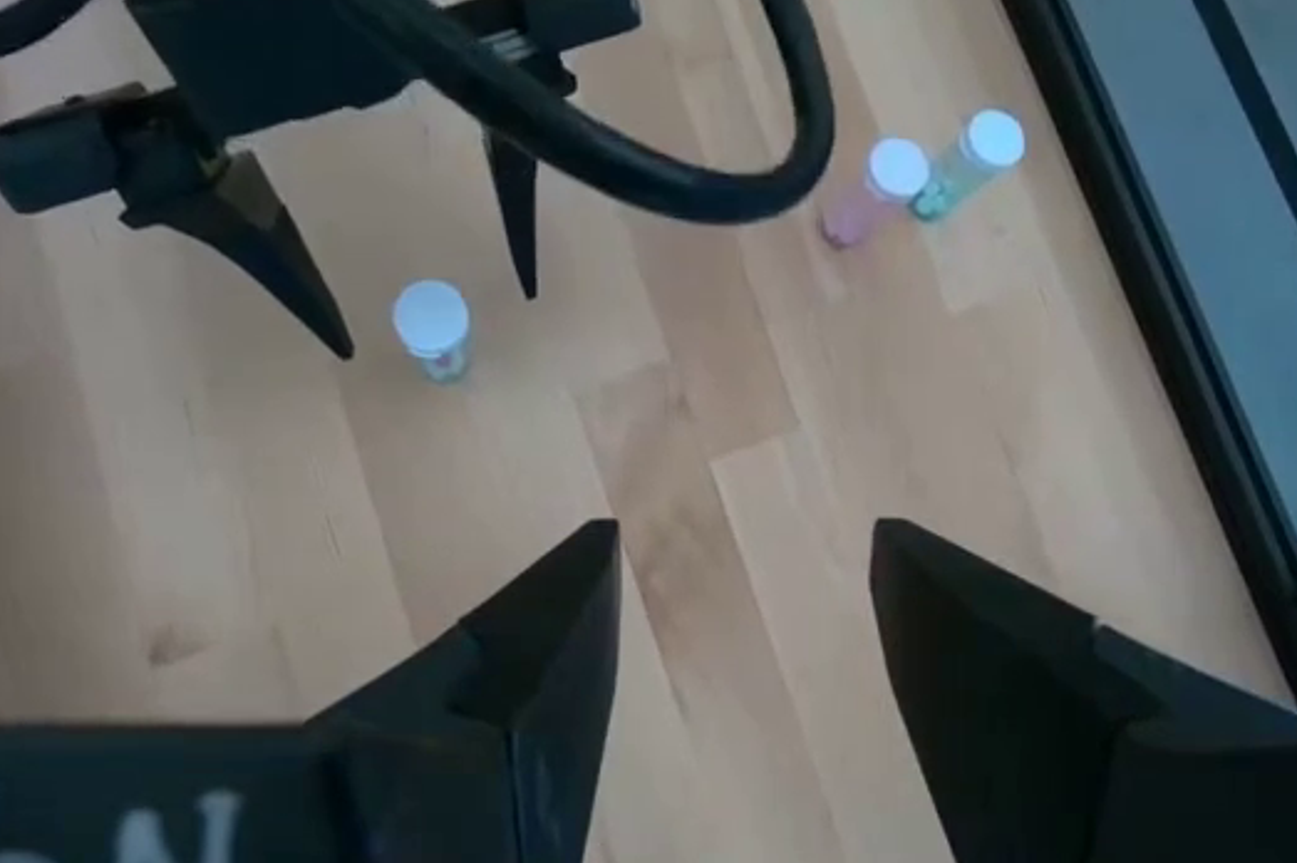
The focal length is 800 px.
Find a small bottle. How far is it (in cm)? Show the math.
Position in the image: (866, 204)
Edge pixels: (834, 246), (917, 144)
Size in the image = √((917 − 834)² + (246 − 144)²) = 132 px
Physical size ≈ 6.1 cm
Distance = focal length × physical size / size in the image = 800 × 6.1 / 132 = 37.0 cm
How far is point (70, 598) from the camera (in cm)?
30.0
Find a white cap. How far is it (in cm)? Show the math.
Position in the image: (430, 316)
Edge pixels: (409, 285), (450, 347)
Size in the image = √((450 − 409)² + (347 − 285)²) = 74 px
Physical size ≈ 2.7 cm
Distance = focal length × physical size / size in the image = 800 × 2.7 / 74 = 29.2 cm
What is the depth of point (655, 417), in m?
0.36
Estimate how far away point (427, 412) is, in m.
0.34
